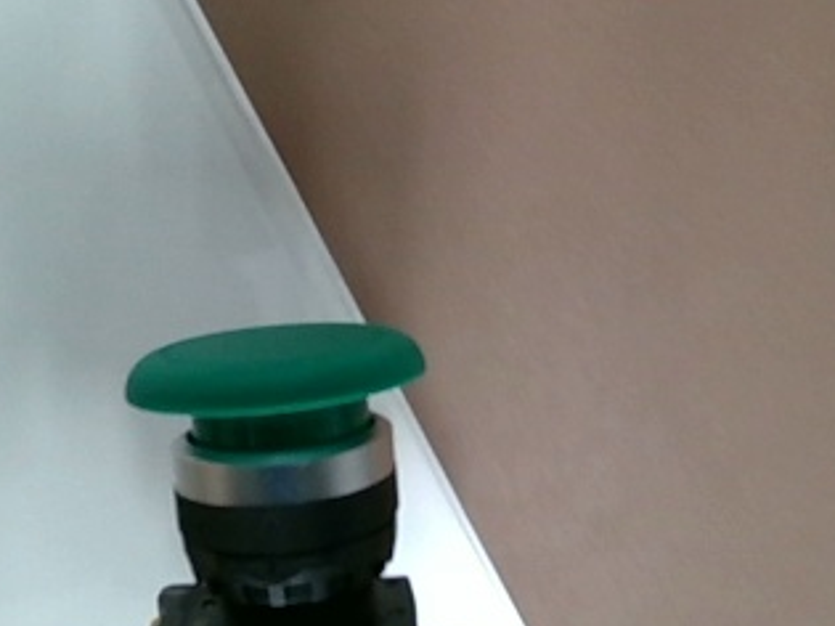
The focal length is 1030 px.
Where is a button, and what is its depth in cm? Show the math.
Pixel: (277, 375)
Endpoints: (128, 396), (409, 381)
Apparent span = √((409 − 128)² + (396 − 381)²) = 281 px
True span ≈ 3.7 cm
Distance from the camera = focal length × true span / apparent span = 1030 × 3.7 / 281 = 13.6 cm
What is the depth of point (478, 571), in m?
0.242
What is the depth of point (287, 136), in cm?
28.6
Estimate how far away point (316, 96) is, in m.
0.285
